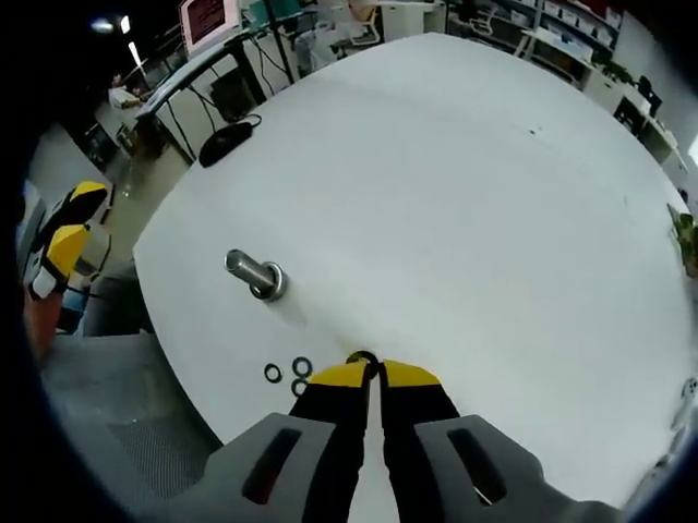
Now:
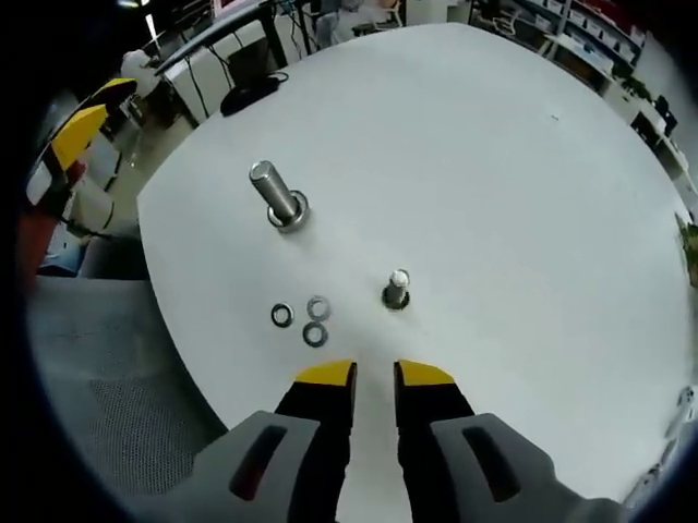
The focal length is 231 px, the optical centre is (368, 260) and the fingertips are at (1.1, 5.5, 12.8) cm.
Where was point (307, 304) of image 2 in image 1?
[292, 364]
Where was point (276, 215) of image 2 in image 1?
[257, 287]
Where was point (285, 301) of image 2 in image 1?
[274, 363]
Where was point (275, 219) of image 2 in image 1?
[256, 290]
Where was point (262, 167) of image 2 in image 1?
[235, 256]
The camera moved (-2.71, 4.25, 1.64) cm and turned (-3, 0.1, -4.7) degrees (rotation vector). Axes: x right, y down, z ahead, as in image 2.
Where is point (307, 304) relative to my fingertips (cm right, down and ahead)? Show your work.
Match in image 1: (292, 364)
Lens distortion: too large to triangulate
Depth ≈ 16.9 cm
Right of the camera ≈ -4.7 cm
Down from the camera ≈ 3.4 cm
Offset = (right, down, depth) - fingertips = (-4.7, 3.4, 16.9) - (1.1, 5.5, 12.8) = (-5.8, -2.1, 4.1) cm
Would the fingertips close on that exact spot? no
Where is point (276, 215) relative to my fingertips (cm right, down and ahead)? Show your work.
Match in image 1: (257, 287)
Lens distortion: too large to triangulate
Depth ≈ 17.5 cm
Right of the camera ≈ -7.5 cm
Down from the camera ≈ -3.7 cm
Offset = (right, down, depth) - fingertips = (-7.5, -3.7, 17.5) - (1.1, 5.5, 12.8) = (-8.6, -9.2, 4.7) cm
Would the fingertips close on that exact spot? no
